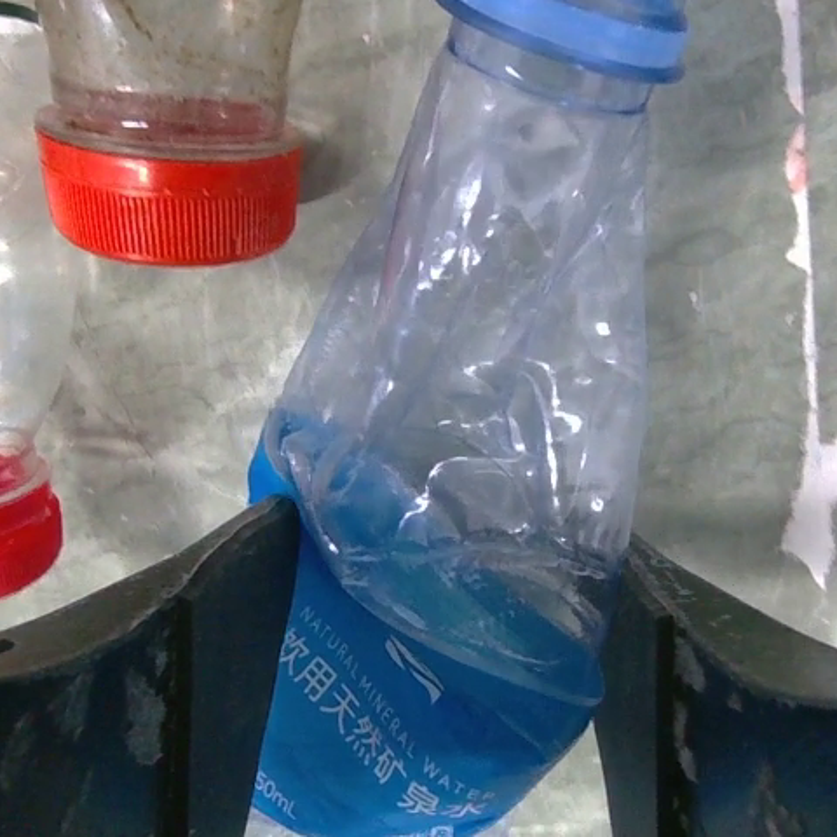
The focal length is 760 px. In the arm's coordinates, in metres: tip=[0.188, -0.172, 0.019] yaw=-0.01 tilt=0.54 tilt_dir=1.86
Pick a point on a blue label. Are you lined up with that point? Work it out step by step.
Blue label: pixel (414, 745)
Going straight down, the gripper lands at: (434, 511)
Gap right in the picture ≈ 0.003 m
Gap up in the picture ≈ -0.030 m
Picture right, in the arm's axes = (cos(yaw), sin(yaw)) = (cos(-0.01), sin(-0.01)) = (1.000, -0.010)
Picture up, in the arm's axes = (-sin(yaw), cos(yaw)) = (0.010, 1.000)
Move = gap right · picture right + gap up · picture up = 0.003 · (1.000, -0.010) + (-0.030) · (0.010, 1.000) = (0.003, -0.030) m
Target = tip + move = (0.188, -0.172) + (0.003, -0.030) = (0.191, -0.202) m
Length of the move = √(0.003² + (-0.030)²) = 0.030 m
Lined up (within 0.02 m)? 0.030 ≥ 0.02, so no
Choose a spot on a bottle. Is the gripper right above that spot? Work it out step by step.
Bottle: pixel (449, 445)
Going straight down, the gripper lands at: (434, 511)
Gap right in the picture ≈ 0.007 m
Gap up in the picture ≈ 0.022 m
Picture right, in the arm's axes = (cos(yaw), sin(yaw)) = (cos(-0.01), sin(-0.01)) = (1.000, -0.010)
Picture up, in the arm's axes = (-sin(yaw), cos(yaw)) = (0.010, 1.000)
Move = gap right · picture right + gap up · picture up = 0.007 · (1.000, -0.010) + 0.022 · (0.010, 1.000) = (0.007, 0.022) m
Target = tip + move = (0.188, -0.172) + (0.007, 0.022) = (0.195, -0.150) m
Length of the move = √(0.007² + 0.022²) = 0.023 m
Lined up (within 0.02 m)? 0.023 ≥ 0.02, so no
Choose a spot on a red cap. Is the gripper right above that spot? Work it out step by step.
Red cap: pixel (171, 213)
Going straight down, the gripper lands at: (434, 511)
Gap right in the picture ≈ -0.035 m
Gap up in the picture ≈ 0.058 m
Picture right, in the arm's axes = (cos(yaw), sin(yaw)) = (cos(-0.01), sin(-0.01)) = (1.000, -0.010)
Picture up, in the arm's axes = (-sin(yaw), cos(yaw)) = (0.010, 1.000)
Move = gap right · picture right + gap up · picture up = -0.035 · (1.000, -0.010) + 0.058 · (0.010, 1.000) = (-0.034, 0.058) m
Target = tip + move = (0.188, -0.172) + (-0.034, 0.058) = (0.154, -0.114) m
Length of the move = √((-0.034)² + 0.058²) = 0.067 m
Lined up (within 0.02 m)? 0.067 ≥ 0.02, so no
